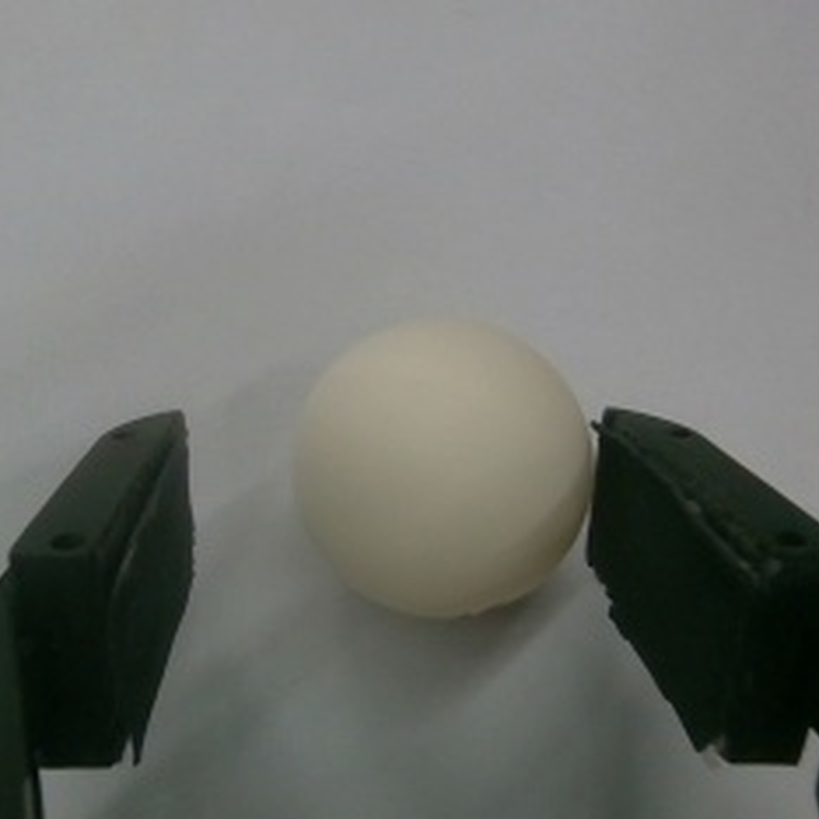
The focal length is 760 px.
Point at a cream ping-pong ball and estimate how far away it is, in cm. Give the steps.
Location: (446, 442)
Edges: (442, 320), (442, 617)
Apparent size = 617 - 320 = 297 px
Real size ≈ 3.8 cm
Distance from the camera = focal length · real size / apparent size = 760 · 3.8 / 297 = 9.7 cm
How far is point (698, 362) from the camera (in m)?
0.144
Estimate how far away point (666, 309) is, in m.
0.150
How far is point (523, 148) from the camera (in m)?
0.174
